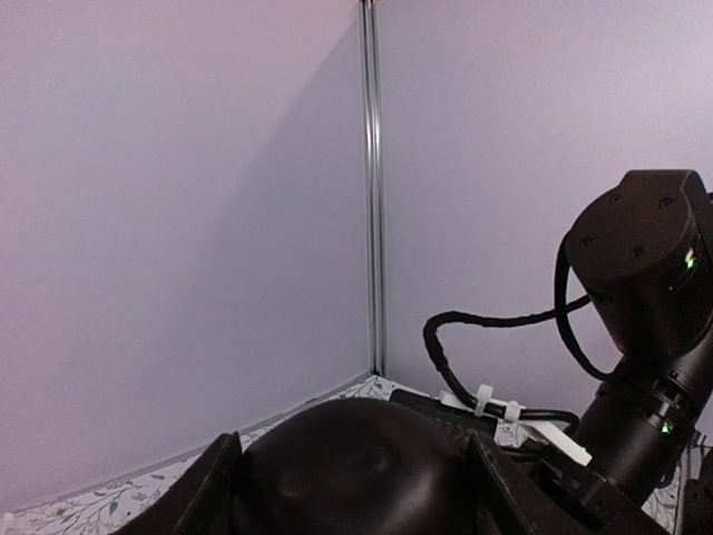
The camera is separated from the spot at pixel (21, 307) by 39 centimetres.
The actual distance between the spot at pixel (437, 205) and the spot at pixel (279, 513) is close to 76 centimetres.
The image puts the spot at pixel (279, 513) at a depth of 7 centimetres.
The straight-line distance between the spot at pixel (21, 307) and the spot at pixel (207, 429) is 39 centimetres.
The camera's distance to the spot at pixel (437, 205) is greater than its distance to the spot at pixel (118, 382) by 28 centimetres.
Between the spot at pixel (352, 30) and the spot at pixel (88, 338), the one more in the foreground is the spot at pixel (88, 338).
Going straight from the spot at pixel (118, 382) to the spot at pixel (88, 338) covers 9 centimetres.
